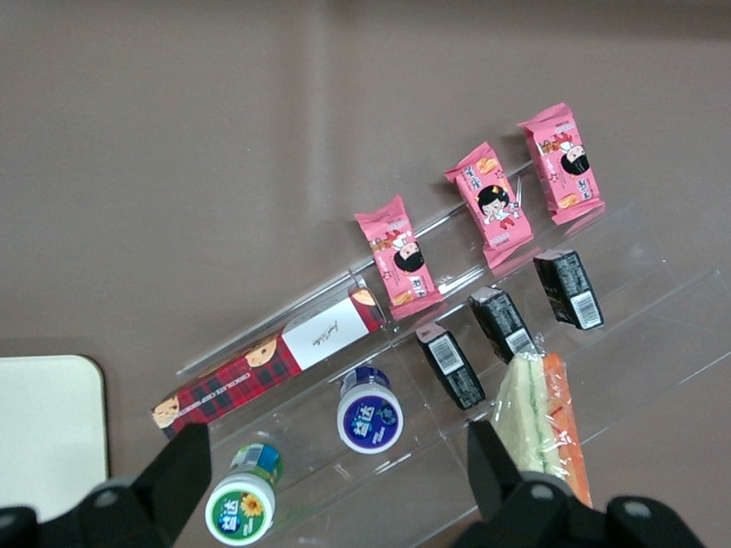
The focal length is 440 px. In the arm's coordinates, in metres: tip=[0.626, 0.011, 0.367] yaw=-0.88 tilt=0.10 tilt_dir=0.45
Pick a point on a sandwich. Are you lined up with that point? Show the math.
Sandwich: pixel (537, 424)
Spot straight below the gripper: (355, 323)
Error right in the picture ≈ 0.139 m
Error up in the picture ≈ -0.068 m
Picture right, in the arm's axes = (cos(yaw), sin(yaw)) = (cos(-0.88), sin(-0.88)) = (0.637, -0.771)
Picture up, in the arm's axes = (-sin(yaw), cos(yaw)) = (0.771, 0.637)
Move = error right × picture right + error up × picture up = 0.139 × (0.637, -0.771) + (-0.068) × (0.771, 0.637) = (0.036, -0.150) m
Target = tip + move = (0.626, 0.011) + (0.036, -0.150) = (0.662, -0.139) m
Length of the move = √(0.036² + (-0.150)²) = 0.154 m
Lined up (within 0.02 m)? 0.154 ≥ 0.02, so no
